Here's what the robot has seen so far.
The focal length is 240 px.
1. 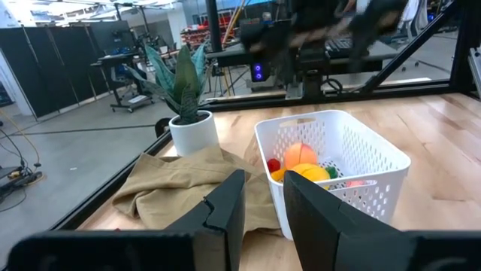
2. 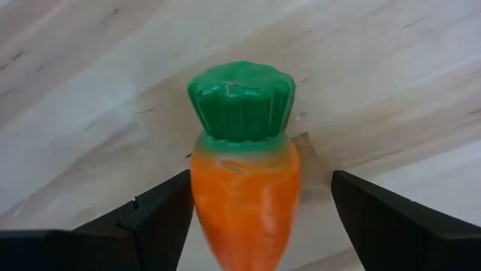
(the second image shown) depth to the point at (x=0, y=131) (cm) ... 12.9
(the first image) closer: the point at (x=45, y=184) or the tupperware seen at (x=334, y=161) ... tupperware seen at (x=334, y=161)
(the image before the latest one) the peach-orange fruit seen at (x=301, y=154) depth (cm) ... 36.5
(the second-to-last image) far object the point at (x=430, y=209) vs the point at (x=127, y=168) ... point at (x=127, y=168)
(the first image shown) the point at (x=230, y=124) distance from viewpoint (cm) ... 66.9
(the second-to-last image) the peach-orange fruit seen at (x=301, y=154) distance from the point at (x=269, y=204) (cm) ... 8.9
